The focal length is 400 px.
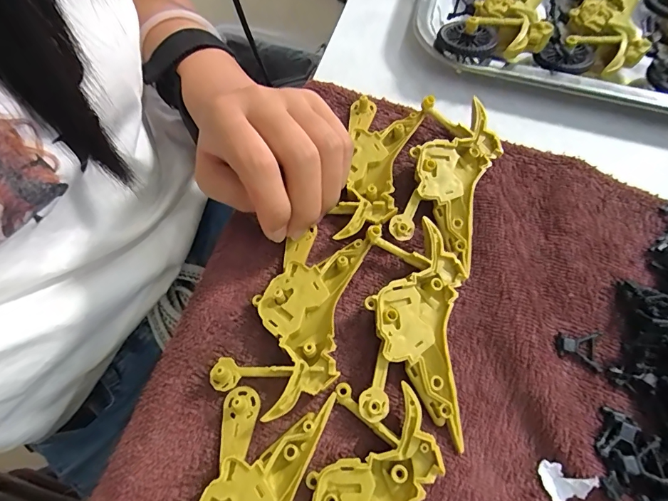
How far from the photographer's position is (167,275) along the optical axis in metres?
0.276

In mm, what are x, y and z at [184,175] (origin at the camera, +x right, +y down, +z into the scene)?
(-121, -61, 325)

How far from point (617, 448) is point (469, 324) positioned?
7.8cm

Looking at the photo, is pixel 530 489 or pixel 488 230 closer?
pixel 530 489

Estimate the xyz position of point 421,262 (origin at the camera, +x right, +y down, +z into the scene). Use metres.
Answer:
(0.045, 0.006, 0.206)

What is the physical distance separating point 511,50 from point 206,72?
197mm

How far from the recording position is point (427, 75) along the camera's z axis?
0.278m

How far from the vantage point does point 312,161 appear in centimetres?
17.8

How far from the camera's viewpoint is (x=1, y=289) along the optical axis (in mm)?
195

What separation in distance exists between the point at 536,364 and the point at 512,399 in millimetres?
20

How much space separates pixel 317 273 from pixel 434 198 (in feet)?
0.252

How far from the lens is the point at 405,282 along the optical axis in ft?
0.644

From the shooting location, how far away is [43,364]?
0.706ft

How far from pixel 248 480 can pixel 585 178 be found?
235 mm

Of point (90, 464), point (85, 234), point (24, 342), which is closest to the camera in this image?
point (24, 342)

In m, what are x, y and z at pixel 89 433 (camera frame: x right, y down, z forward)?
(-0.205, 0.154, 0.336)

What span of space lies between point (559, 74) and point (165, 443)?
301mm

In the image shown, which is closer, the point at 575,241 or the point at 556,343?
the point at 556,343

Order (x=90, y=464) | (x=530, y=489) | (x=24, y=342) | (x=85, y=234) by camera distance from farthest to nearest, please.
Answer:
(x=90, y=464) > (x=85, y=234) > (x=24, y=342) > (x=530, y=489)

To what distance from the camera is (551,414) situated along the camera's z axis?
178 mm

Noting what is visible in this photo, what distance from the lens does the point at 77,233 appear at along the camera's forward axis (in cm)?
23.5

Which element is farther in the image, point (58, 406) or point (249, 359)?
point (58, 406)

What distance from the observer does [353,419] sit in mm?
185
